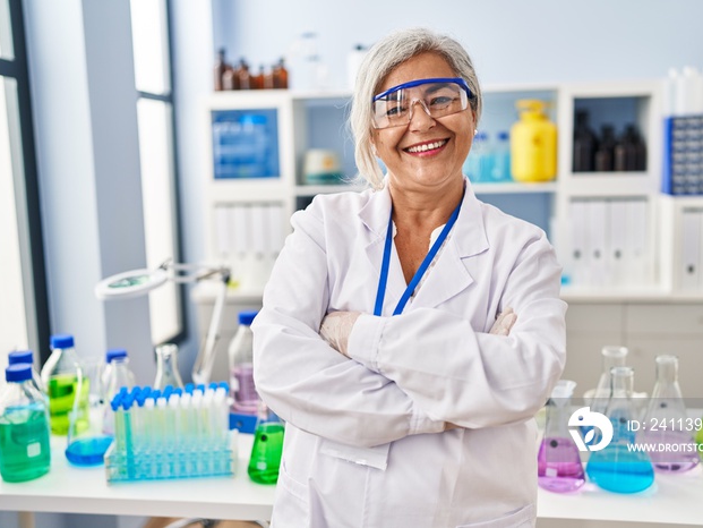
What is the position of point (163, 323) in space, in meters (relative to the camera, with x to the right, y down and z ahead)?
(-0.98, 0.31, 3.63)

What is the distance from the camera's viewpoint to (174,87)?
12.1 ft

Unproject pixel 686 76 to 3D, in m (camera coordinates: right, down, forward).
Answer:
(1.48, -0.83, 3.02)

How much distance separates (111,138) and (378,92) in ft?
4.61

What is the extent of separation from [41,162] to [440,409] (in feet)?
5.83

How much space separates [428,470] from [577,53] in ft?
9.26

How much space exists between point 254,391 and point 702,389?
2082mm

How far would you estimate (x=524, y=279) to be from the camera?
119 cm

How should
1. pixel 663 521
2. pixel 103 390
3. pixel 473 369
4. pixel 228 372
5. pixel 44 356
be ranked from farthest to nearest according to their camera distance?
1. pixel 228 372
2. pixel 44 356
3. pixel 103 390
4. pixel 663 521
5. pixel 473 369

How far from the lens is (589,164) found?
3176 mm

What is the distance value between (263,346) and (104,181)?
1.37 metres

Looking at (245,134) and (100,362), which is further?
(245,134)

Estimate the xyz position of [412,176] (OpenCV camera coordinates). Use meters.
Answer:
(0.11, -0.16, 1.25)

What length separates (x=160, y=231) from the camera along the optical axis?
11.8ft

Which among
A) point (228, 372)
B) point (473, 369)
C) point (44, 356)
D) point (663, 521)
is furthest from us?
point (228, 372)

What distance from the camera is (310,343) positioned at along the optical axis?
1184mm

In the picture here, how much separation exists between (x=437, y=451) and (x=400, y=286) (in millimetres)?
290

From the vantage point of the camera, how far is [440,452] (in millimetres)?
1131

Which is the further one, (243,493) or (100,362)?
(100,362)

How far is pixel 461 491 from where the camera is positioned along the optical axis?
1124 millimetres

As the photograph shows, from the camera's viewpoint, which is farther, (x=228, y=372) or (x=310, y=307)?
(x=228, y=372)

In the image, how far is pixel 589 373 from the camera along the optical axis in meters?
3.05

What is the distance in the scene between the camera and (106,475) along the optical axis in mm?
1526
